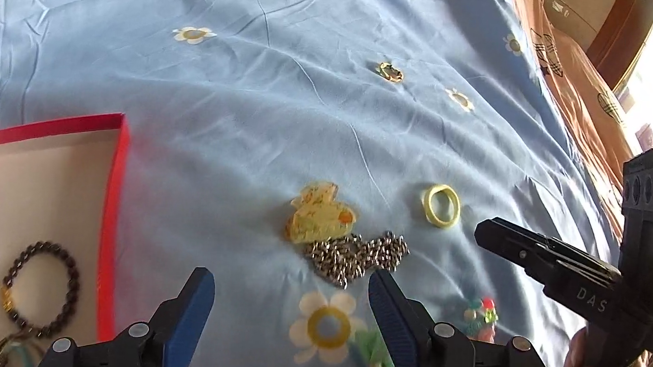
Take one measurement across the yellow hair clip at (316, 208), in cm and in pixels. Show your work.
Actual size ≈ 3.5 cm
Edges: (312, 183), (323, 239)
Apparent size = √((323 − 312)² + (239 − 183)²) = 57 px
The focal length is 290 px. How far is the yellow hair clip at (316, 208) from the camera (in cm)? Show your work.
Depth = focal length × actual size / apparent size = 290 × 3.5 / 57 = 17.8 cm
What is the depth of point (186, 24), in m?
0.272
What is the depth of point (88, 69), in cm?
21.2
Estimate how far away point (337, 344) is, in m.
0.147
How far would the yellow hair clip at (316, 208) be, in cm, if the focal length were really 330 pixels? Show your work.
Depth = focal length × actual size / apparent size = 330 × 3.5 / 57 = 20.3 cm
